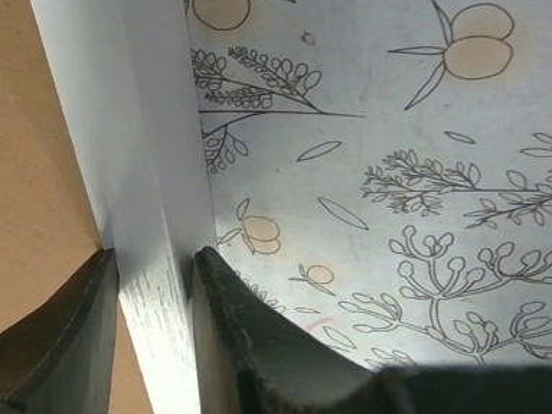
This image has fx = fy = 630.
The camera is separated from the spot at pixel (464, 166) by 136 millimeters.
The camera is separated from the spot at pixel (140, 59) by 112 millimeters.
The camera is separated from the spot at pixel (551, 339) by 165 millimeters.
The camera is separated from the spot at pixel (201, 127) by 142 millimeters.
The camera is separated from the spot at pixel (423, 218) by 148 millimeters.
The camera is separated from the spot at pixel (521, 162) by 133 millimeters.
